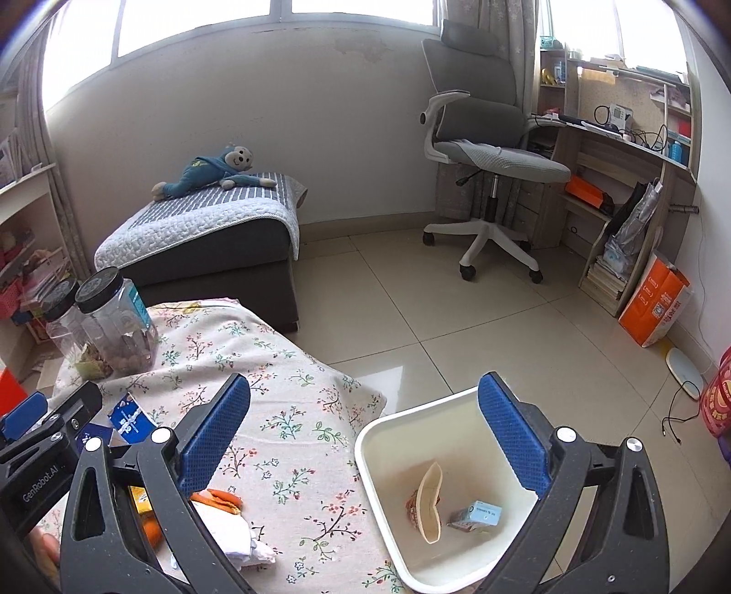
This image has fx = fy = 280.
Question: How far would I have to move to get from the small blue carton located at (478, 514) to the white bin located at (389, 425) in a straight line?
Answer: 22.6 centimeters

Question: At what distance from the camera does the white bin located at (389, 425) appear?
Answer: 30.8 centimeters

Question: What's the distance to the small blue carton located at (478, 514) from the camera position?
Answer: 30.7 centimeters

